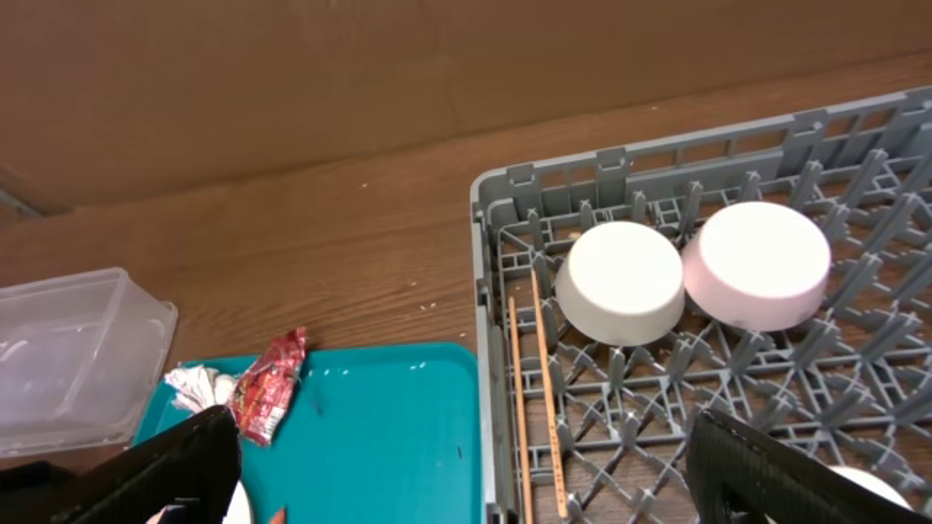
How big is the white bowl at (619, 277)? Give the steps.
Physical size ≈ 10.9 cm
Opposite edges: (555, 288), (681, 280)
Apparent size = √((681 - 555)² + (288 - 280)²) = 126 px
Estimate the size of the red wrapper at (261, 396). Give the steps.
Physical size ≈ 12.2 cm
Opposite edges: (243, 434), (296, 329)
Apparent size = √((296 - 243)² + (434 - 329)²) = 118 px
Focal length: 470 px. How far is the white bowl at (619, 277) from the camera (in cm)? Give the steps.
Depth = focal length × physical size / apparent size = 470 × 10.9 / 126 = 40.7 cm
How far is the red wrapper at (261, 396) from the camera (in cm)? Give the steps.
Depth = focal length × physical size / apparent size = 470 × 12.2 / 118 = 48.6 cm
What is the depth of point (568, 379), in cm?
45.5
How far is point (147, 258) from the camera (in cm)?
73.7
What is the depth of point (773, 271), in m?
0.38
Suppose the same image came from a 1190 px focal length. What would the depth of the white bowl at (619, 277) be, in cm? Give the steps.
Depth = focal length × physical size / apparent size = 1190 × 10.9 / 126 = 102.9 cm
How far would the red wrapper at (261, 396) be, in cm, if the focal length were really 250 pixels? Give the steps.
Depth = focal length × physical size / apparent size = 250 × 12.2 / 118 = 25.8 cm
